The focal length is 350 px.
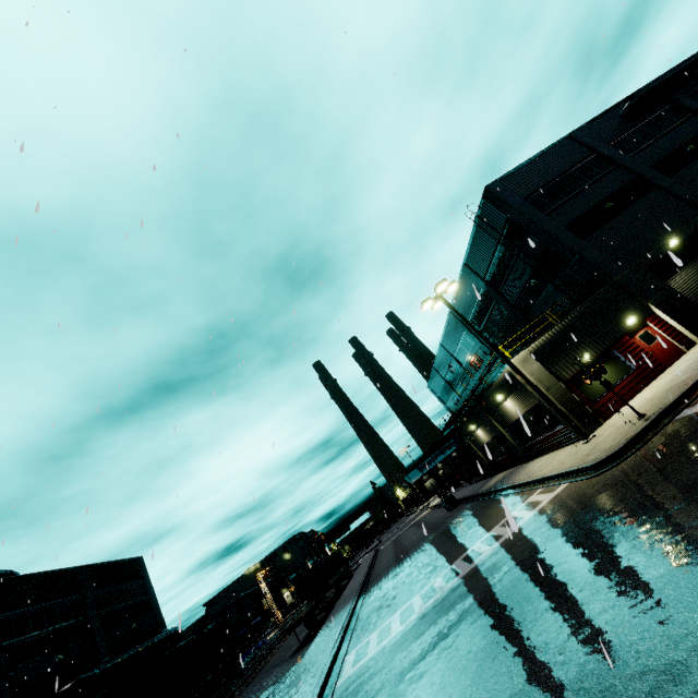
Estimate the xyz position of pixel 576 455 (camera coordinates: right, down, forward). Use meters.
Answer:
(9.59, 4.48, 14.71)

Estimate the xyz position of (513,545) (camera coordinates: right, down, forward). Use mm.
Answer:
(5240, 6284, 11141)

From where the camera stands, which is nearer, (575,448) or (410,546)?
(575,448)

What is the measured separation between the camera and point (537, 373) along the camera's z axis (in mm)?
17797

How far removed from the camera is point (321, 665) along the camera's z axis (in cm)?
1377

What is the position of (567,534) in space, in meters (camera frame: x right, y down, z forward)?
(5.56, 4.72, 8.87)

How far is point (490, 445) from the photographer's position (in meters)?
28.9

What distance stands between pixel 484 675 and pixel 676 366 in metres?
17.0

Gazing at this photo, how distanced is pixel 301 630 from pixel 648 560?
125 feet

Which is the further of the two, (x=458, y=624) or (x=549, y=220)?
(x=549, y=220)

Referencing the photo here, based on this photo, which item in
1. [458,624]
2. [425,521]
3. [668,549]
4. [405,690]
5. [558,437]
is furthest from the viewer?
[425,521]

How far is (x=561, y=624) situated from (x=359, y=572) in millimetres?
42766

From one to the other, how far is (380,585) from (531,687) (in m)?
21.6

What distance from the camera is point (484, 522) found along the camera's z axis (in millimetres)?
17328

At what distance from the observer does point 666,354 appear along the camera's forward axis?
58.5 ft

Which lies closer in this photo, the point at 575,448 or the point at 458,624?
the point at 458,624

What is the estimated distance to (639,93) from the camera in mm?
24734

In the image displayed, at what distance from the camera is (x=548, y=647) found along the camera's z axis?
554 centimetres

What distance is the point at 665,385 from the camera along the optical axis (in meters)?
14.4

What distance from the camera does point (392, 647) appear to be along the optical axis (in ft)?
35.3

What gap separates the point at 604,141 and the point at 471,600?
3026 cm

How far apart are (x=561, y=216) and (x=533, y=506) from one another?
713 inches

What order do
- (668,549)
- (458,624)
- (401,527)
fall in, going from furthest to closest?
(401,527), (458,624), (668,549)
